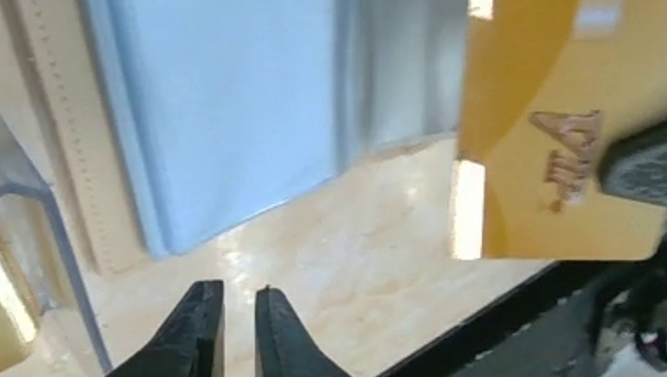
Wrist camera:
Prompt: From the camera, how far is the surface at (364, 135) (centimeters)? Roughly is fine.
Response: 22 cm

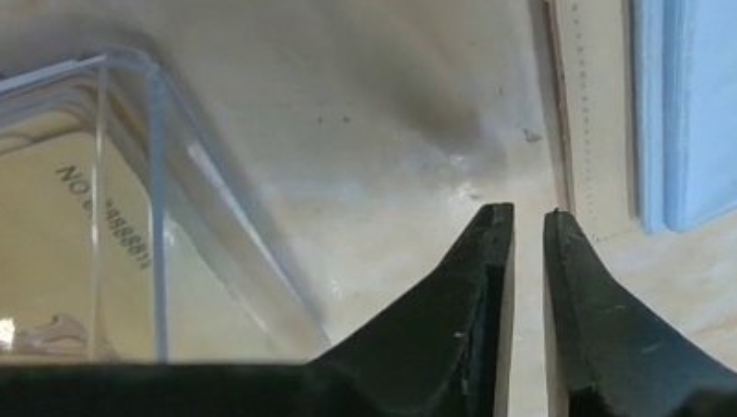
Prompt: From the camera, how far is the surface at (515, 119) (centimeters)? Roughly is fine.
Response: 15 cm

